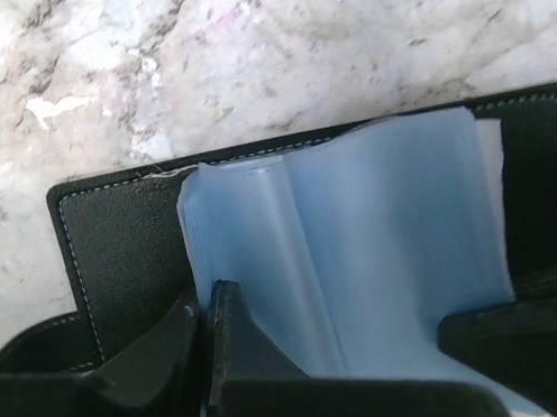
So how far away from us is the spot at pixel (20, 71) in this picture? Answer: 138 mm.
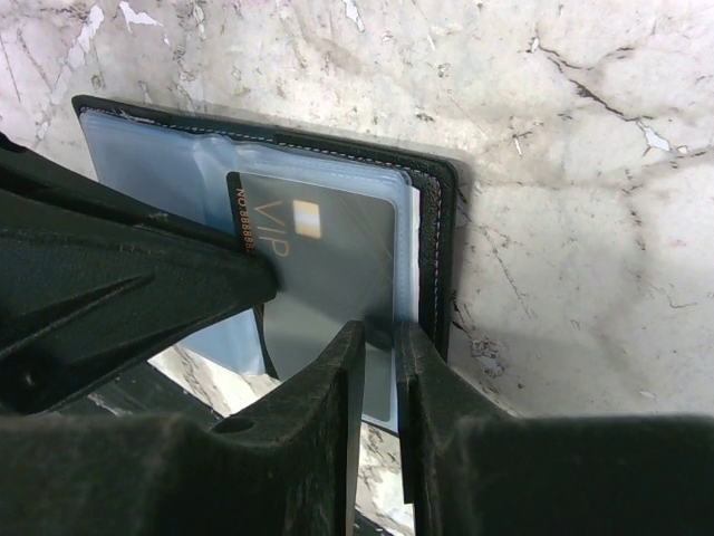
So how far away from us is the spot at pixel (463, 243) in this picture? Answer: 130 mm.
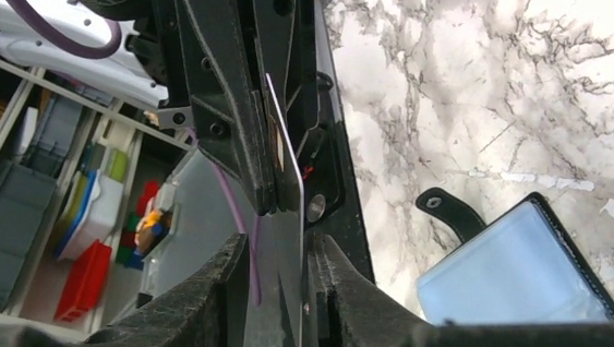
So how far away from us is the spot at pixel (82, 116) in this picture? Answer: 2523 mm.
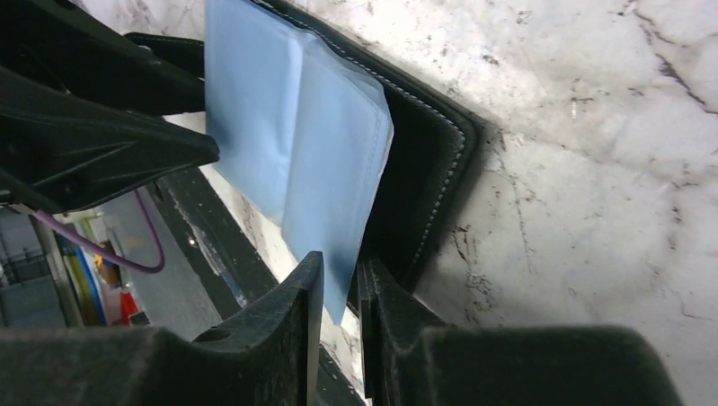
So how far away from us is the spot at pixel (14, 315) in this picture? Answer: 1655 mm.
